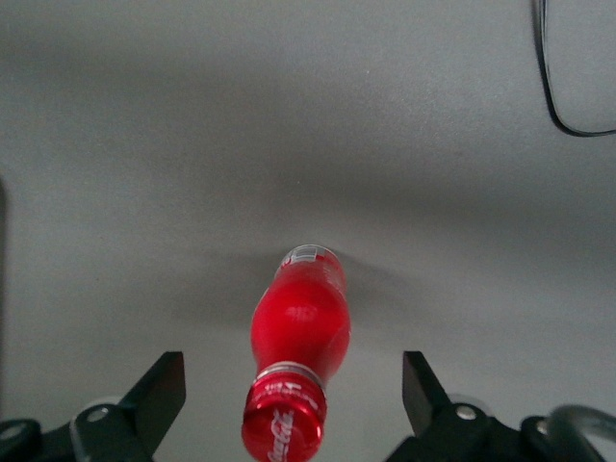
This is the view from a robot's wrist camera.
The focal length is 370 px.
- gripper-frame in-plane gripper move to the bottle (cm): right: 0.5 and up: 1.2
